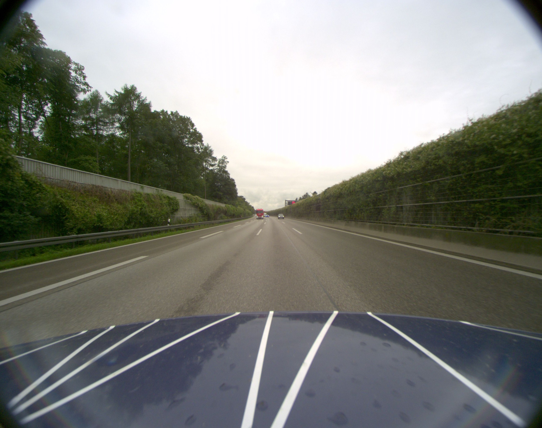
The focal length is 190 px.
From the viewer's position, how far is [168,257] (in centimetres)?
785

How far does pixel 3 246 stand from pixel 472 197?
59.5 feet

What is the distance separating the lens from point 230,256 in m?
7.75

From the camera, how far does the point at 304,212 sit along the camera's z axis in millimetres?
41627

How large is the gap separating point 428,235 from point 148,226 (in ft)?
64.1

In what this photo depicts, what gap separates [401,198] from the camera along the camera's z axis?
10589 mm

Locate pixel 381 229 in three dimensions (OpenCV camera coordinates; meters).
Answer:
(6.59, 0.81, 11.50)

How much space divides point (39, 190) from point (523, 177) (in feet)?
59.5

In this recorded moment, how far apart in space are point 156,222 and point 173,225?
4318 millimetres

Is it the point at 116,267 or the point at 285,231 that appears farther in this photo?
the point at 285,231

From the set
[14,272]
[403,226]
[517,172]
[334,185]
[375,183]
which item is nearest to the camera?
[517,172]

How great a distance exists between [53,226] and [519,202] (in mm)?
18768

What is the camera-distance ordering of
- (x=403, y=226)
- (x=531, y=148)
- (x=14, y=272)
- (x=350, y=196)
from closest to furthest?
(x=531, y=148)
(x=14, y=272)
(x=403, y=226)
(x=350, y=196)

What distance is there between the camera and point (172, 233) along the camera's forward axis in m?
17.2

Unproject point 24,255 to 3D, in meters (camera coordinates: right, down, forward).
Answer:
(-10.91, 1.75, 8.40)

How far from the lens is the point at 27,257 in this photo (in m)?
8.41

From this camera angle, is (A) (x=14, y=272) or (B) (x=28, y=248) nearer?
(A) (x=14, y=272)

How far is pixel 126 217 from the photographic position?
13.2m

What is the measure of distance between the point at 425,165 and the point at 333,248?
17.7 feet

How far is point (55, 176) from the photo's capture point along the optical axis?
1000 cm

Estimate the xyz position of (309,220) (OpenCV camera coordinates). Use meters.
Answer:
(6.54, 0.72, 33.21)

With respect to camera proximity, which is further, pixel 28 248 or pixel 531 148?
pixel 28 248

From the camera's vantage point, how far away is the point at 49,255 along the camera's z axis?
9428 mm
